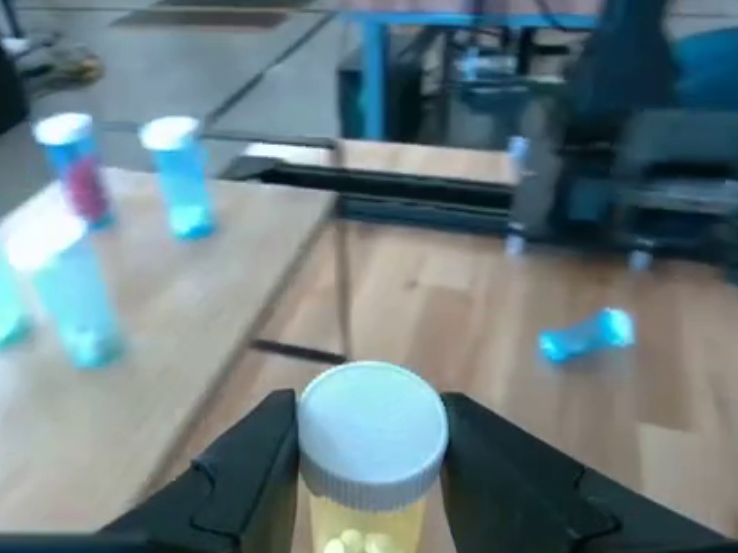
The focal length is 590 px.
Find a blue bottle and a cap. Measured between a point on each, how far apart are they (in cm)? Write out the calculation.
Blue bottle: at (603, 331), depth ≈ 43.0 cm
Cap: at (64, 127), depth ≈ 31.3 cm
Gap across the image ≈ 36.3 cm
Depth gap = 43.0 − 31.3 = 11.7 cm
Distance = √(gap across the image² + depth gap²) = √(36.3² + 11.7²) = 38.1 cm
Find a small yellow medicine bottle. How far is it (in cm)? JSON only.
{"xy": [369, 414], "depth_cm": 9.6}
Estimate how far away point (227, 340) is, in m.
0.263
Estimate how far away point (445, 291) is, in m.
0.506
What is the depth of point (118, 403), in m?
0.238
